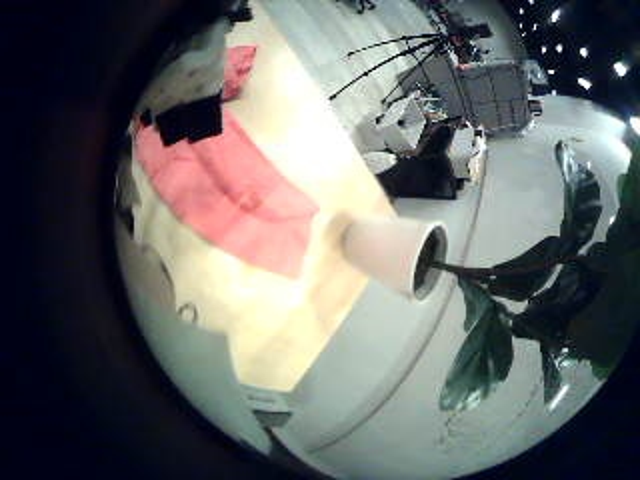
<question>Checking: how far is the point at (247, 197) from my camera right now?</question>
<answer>About 18.2cm</answer>
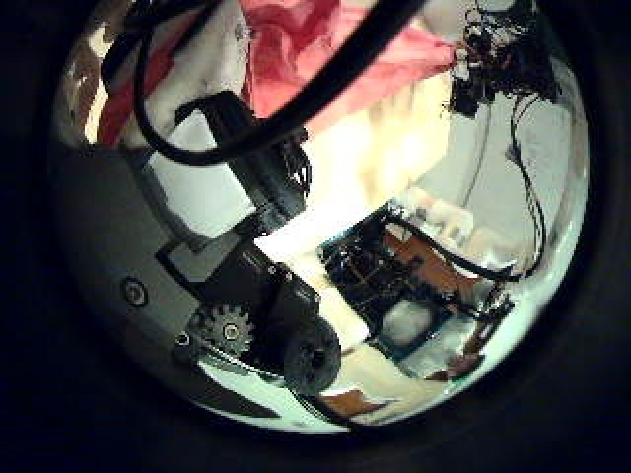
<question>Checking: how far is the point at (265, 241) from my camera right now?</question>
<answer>About 31.1cm</answer>
